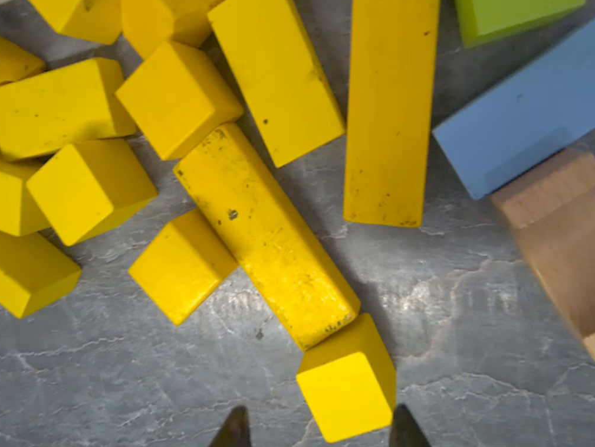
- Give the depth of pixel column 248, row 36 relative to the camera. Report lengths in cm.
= 14.6
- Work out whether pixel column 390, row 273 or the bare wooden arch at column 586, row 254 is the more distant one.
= pixel column 390, row 273
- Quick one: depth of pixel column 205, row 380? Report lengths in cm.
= 20.4
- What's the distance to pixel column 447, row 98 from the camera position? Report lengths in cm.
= 14.7
